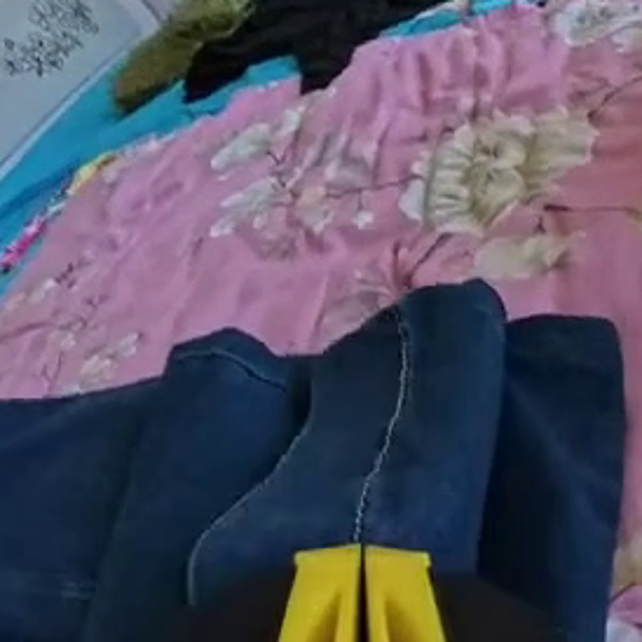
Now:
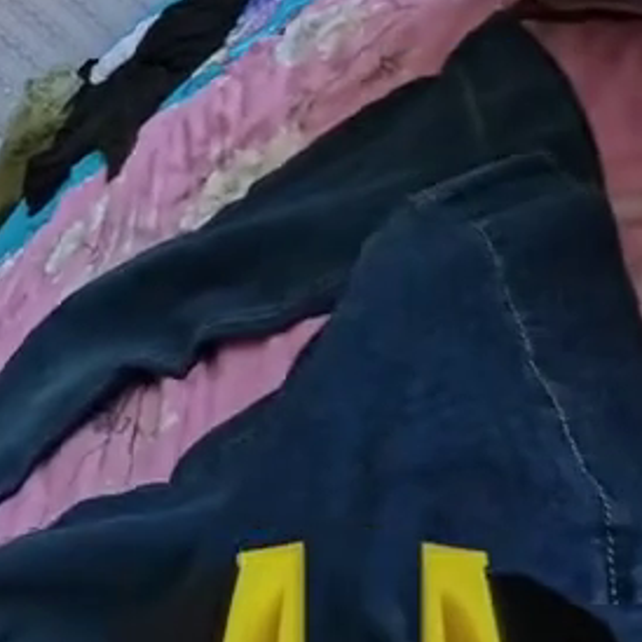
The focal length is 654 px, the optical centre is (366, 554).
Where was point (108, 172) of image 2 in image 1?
[305, 82]
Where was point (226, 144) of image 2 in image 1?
[482, 99]
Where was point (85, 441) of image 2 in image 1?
hidden
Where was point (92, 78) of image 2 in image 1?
out of view
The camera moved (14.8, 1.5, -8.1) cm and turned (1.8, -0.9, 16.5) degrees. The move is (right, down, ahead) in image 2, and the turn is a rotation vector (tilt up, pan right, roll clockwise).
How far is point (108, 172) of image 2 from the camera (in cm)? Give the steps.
Match in image 1: (305, 82)
Lens distortion: too large to triangulate
Depth by eye: about 85.4 cm
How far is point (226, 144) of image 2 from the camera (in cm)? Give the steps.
Match in image 1: (482, 99)
Lens distortion: too large to triangulate
Depth by eye: about 62.2 cm
